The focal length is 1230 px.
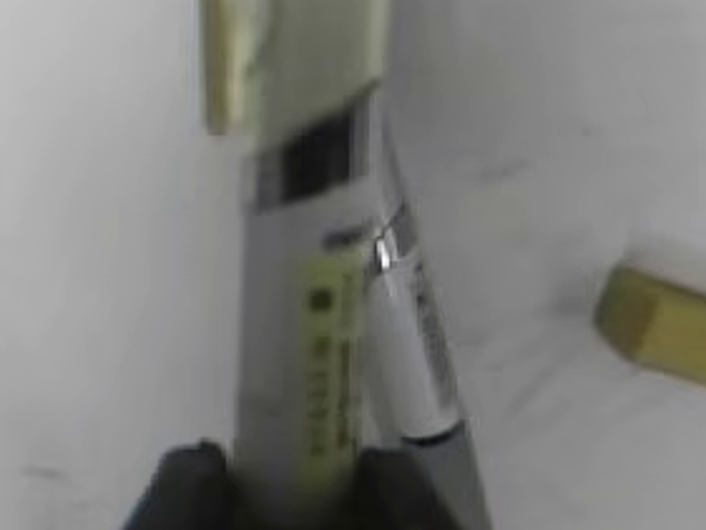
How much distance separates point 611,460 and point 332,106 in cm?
16.2

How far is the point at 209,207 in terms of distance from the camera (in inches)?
8.48

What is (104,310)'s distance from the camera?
0.219 meters

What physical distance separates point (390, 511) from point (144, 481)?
13.3 cm

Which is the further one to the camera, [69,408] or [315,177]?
[69,408]

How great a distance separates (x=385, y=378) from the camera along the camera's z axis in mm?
222

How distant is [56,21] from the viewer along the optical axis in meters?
0.203

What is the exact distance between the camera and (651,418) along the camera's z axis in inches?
9.38

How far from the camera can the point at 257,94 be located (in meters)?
0.095

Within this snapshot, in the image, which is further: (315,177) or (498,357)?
(498,357)

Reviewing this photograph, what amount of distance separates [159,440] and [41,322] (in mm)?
31

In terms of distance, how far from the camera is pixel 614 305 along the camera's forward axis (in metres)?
0.224

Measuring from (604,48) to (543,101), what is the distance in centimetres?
1.4

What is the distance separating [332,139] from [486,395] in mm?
145

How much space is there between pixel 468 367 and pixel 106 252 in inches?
2.74

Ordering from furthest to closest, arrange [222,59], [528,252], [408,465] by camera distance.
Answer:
1. [528,252]
2. [222,59]
3. [408,465]

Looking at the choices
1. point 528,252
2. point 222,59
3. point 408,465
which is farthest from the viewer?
point 528,252

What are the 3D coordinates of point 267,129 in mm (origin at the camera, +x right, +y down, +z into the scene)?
(-7, -11, 95)

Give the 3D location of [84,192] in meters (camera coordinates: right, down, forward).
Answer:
(-0.047, -0.013, 0.212)

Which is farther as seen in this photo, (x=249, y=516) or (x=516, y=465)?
(x=516, y=465)

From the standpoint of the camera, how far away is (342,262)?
0.326 ft

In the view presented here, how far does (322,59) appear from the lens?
92 mm

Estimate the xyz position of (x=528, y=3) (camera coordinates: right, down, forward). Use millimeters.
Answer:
(30, -45, 213)
